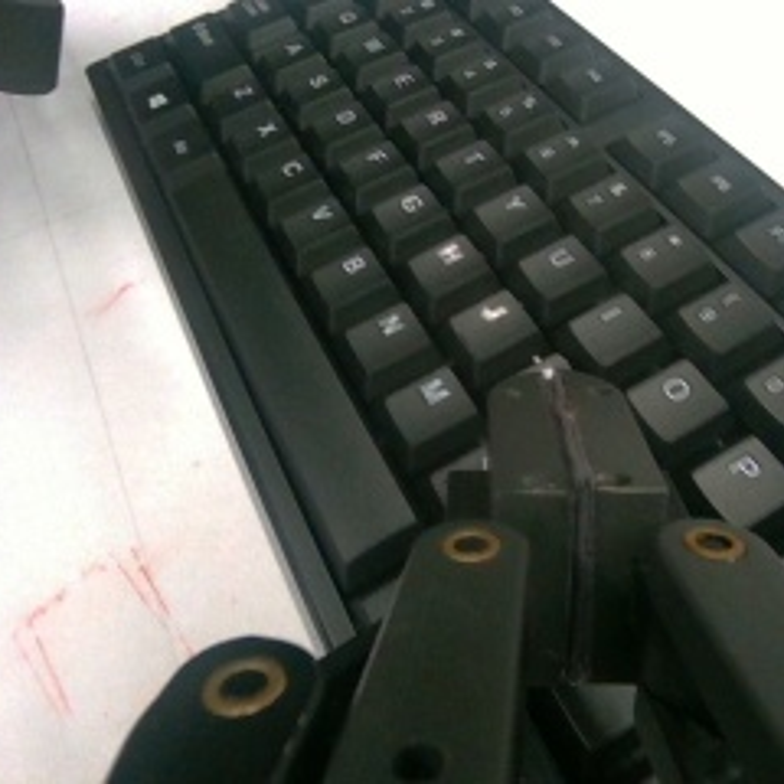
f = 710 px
[request] I'm curious how wide the space bar is. [cm] Just the number.
[reply] 1.5
[request] Please give distance of the keyboard at (x=445, y=207) from the space bar at (x=357, y=514). [cm] Just the number.
[reply] 7.8
[request] The space bar is how far from the camera in cm? Just the number.
[reply] 12.4
